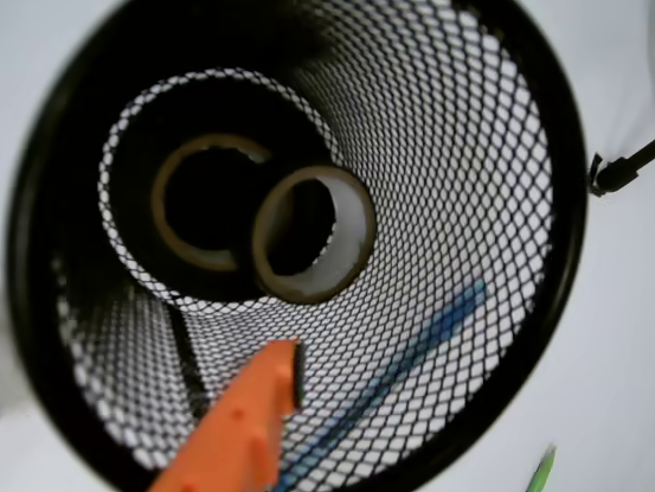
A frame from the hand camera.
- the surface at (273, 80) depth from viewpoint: 5in
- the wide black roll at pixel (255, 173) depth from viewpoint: 6in
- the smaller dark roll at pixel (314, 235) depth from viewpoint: 6in
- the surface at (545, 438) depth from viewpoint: 11in
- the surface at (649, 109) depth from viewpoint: 11in
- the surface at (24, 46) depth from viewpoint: 5in
